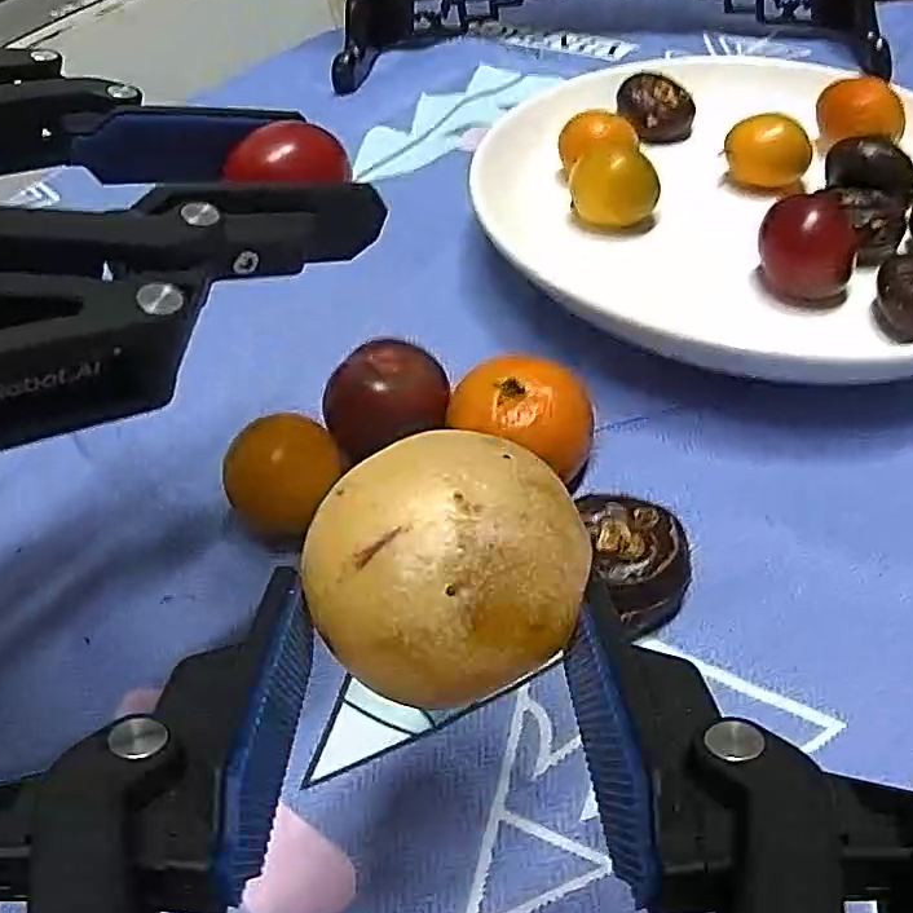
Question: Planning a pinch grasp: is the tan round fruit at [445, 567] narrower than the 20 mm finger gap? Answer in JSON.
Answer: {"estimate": false}

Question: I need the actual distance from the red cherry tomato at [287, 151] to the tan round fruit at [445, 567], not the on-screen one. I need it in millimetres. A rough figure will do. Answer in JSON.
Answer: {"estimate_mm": 100}

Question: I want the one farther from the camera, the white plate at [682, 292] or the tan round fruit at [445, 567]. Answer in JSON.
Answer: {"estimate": "white plate"}

